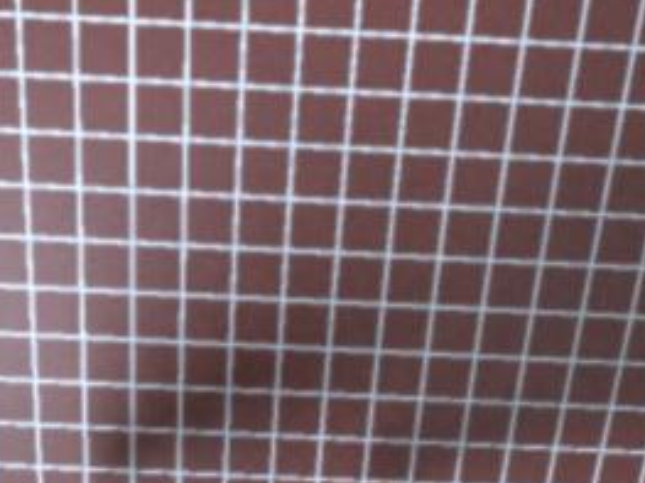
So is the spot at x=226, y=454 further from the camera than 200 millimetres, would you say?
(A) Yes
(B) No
B
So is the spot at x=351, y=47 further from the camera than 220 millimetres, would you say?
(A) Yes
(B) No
B
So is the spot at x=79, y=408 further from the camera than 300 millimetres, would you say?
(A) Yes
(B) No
B
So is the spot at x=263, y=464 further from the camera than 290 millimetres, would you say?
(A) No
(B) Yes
A
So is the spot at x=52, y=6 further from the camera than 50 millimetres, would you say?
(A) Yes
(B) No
A
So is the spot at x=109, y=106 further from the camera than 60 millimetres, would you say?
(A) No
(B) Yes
B
